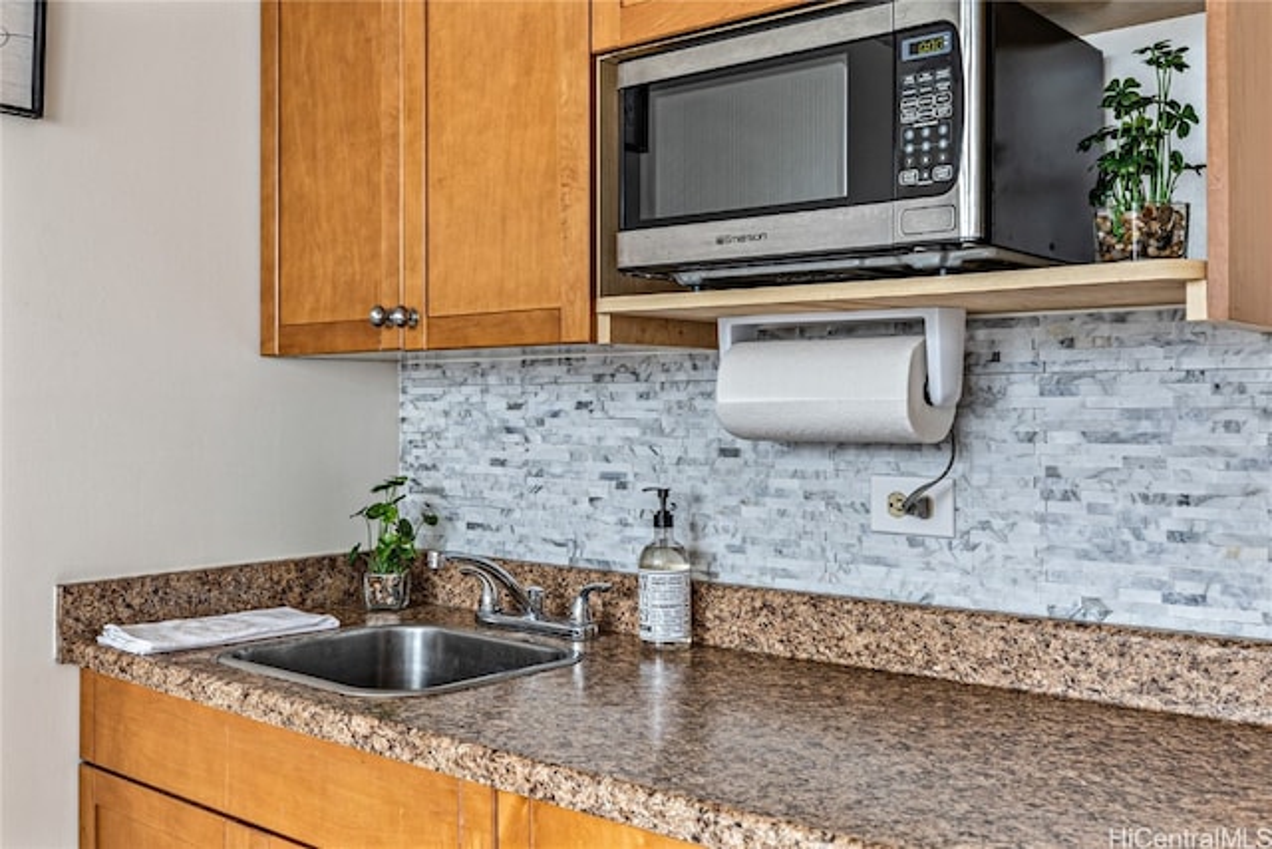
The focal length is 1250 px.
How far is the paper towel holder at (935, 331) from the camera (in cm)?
166.3
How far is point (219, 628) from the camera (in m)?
2.04
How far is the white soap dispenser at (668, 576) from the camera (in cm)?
194.5
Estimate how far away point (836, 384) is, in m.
1.72
